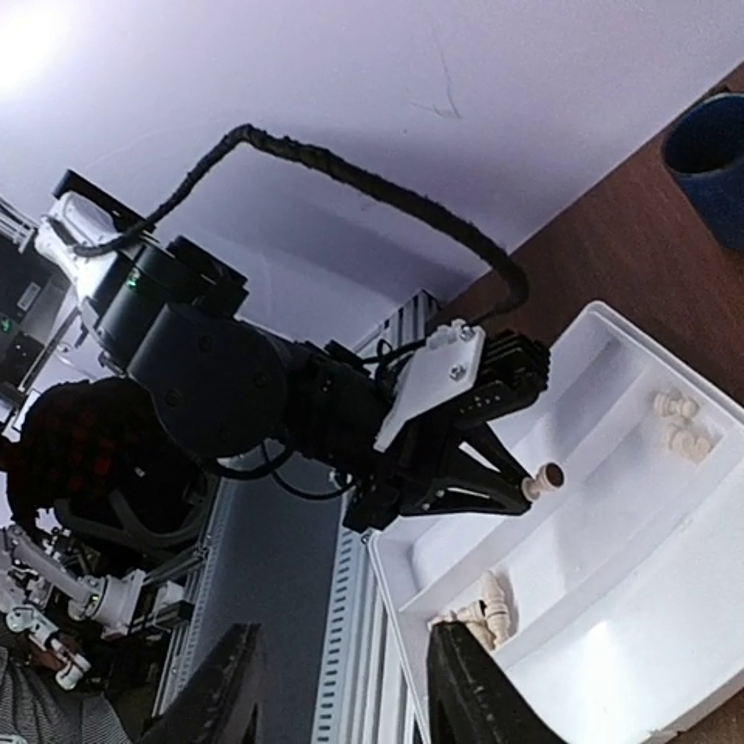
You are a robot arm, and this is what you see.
Aligning the claw with the blue cup near [735, 208] in the gripper's frame takes 25.9 cm right and 7.6 cm up.
The smooth white plastic tray near [662, 577] lies roughly 25.1 cm from the fingertips.
For the fingertips to be even with the blue cup near [735, 208], the arm must advance 22.5 cm.
